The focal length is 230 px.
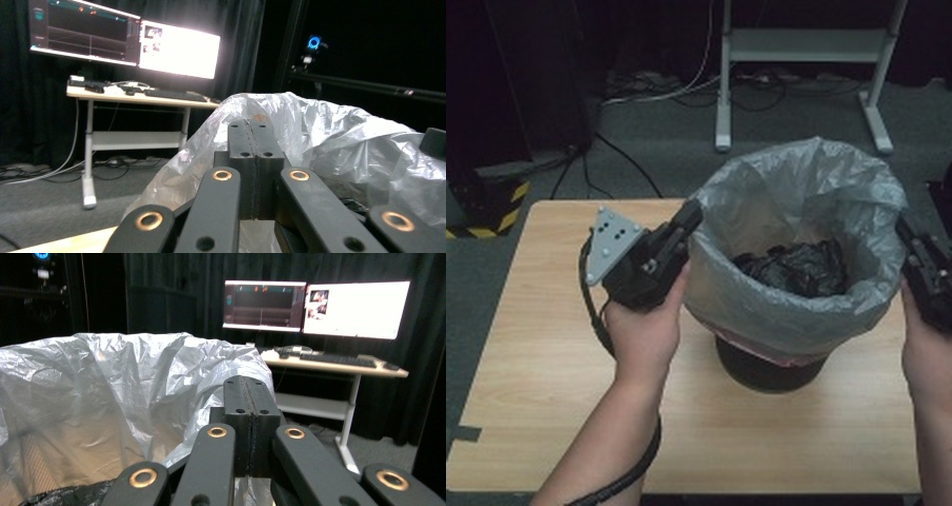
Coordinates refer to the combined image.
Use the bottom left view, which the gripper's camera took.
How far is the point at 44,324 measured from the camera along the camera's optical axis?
1251 millimetres

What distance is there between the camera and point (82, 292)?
51.58 inches

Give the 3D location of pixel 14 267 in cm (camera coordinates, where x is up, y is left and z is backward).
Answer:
(53.0, 98.8, -108.1)

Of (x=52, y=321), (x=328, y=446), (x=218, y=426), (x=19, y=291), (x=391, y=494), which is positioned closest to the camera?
(x=391, y=494)

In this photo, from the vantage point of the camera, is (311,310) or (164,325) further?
(311,310)

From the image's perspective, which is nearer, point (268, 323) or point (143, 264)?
point (268, 323)

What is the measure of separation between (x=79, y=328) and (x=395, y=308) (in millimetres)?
1915

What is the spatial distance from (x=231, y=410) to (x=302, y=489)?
3.6 cm

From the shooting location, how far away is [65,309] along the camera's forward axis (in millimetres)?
1280

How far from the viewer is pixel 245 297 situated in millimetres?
1762

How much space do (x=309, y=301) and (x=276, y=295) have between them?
23.8 cm

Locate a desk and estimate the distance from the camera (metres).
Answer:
[338, 365], 1.372 metres

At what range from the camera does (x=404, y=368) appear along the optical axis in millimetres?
1773

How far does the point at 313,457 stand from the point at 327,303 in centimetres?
178.4

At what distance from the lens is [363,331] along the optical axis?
1.522 m

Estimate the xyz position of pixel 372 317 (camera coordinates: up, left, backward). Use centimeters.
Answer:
(39.9, -97.6, -147.4)

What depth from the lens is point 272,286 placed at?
5.562 feet

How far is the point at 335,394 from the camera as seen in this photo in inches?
73.32
